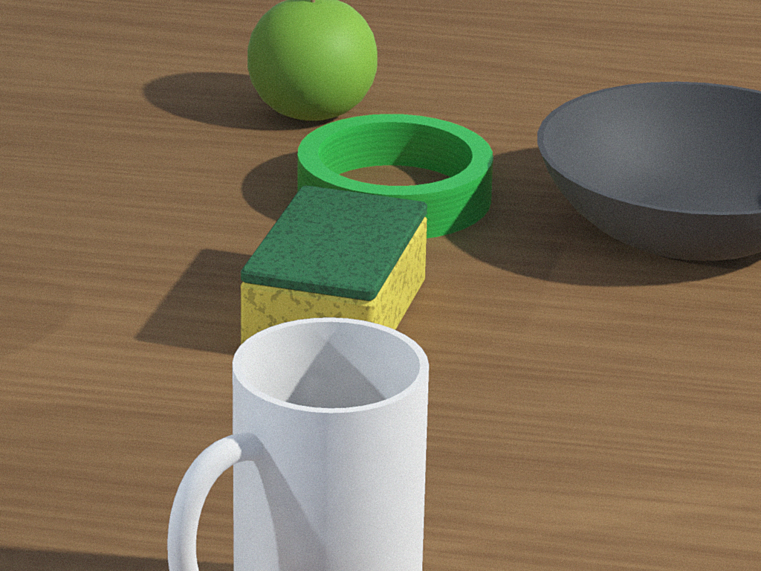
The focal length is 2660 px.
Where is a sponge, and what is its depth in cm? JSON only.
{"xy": [336, 261], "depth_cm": 116.3}
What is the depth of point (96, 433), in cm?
110.7
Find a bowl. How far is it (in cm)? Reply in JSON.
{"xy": [663, 166], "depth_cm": 133.1}
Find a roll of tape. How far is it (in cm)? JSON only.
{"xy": [408, 149], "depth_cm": 134.6}
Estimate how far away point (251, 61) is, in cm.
137.9
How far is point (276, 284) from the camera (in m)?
1.15
